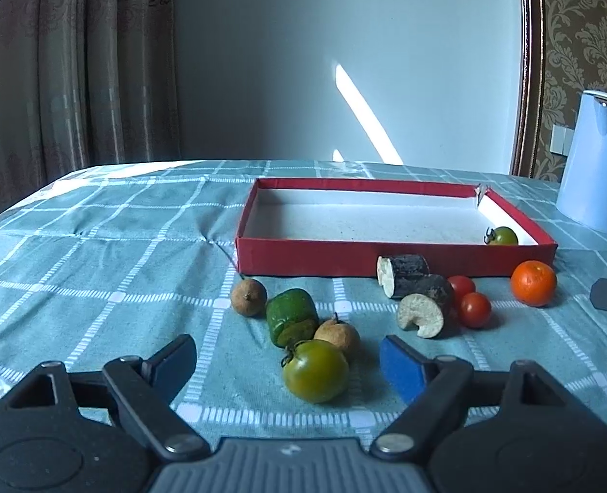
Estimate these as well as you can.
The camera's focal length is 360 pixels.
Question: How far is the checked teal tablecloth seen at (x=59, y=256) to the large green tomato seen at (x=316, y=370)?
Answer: Roughly 29.7cm.

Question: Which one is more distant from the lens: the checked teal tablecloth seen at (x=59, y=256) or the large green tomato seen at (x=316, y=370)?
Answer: The checked teal tablecloth, by depth.

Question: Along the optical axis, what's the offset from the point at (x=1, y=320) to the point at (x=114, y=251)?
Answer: It's 11.7cm farther away.

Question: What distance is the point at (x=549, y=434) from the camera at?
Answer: Roughly 5.3cm.

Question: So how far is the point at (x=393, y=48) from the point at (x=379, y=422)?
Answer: Close to 114.7cm.

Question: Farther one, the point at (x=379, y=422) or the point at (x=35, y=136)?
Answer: It's the point at (x=35, y=136).

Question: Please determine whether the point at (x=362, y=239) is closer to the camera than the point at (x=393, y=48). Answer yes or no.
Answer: Yes

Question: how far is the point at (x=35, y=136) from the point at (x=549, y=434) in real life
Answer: approx 102.5cm

